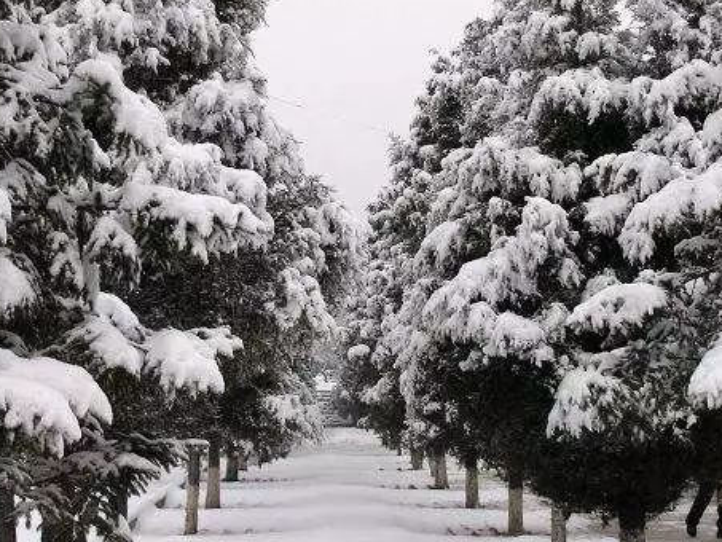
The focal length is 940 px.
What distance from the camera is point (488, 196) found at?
53.9 ft

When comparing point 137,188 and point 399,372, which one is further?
point 399,372

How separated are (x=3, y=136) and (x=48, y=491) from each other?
2754 mm

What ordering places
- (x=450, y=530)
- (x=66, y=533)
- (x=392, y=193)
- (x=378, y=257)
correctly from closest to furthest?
(x=66, y=533), (x=450, y=530), (x=392, y=193), (x=378, y=257)

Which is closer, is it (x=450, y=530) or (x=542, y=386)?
(x=542, y=386)

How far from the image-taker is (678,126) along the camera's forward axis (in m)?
13.7

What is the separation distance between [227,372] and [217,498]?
50.5 feet

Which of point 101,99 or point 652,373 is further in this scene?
point 652,373

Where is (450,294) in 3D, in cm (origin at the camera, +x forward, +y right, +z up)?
(1493, 141, -36)

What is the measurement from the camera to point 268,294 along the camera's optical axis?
47.1 ft

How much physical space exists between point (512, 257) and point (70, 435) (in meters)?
10.1

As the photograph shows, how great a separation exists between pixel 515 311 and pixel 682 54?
16.6ft

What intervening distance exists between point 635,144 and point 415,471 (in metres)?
34.8

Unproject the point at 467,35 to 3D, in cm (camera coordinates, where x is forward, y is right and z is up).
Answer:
(2332, 268, 589)

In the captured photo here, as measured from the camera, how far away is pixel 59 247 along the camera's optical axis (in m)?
7.81

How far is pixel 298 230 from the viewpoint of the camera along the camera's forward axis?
1527cm

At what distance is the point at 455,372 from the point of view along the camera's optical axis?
54.8 ft

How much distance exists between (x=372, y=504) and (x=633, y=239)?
18854 mm

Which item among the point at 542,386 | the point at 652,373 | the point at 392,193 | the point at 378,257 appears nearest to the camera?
the point at 652,373

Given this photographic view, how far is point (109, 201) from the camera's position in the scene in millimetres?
8004

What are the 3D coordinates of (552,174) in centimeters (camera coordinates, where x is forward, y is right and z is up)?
(1525, 310, 157)

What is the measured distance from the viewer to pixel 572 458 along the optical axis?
14.1 metres

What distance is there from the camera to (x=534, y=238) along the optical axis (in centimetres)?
1436
